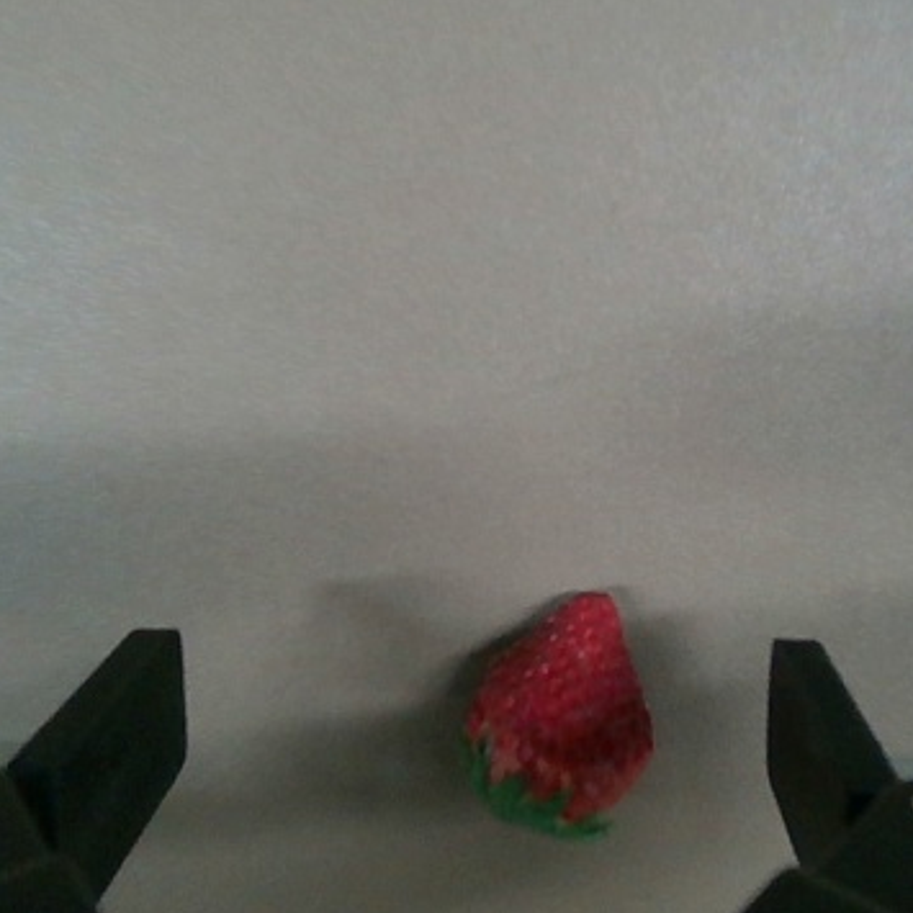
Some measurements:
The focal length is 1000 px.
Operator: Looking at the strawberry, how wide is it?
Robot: Roughly 3cm.
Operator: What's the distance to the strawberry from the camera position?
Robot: Roughly 16cm.
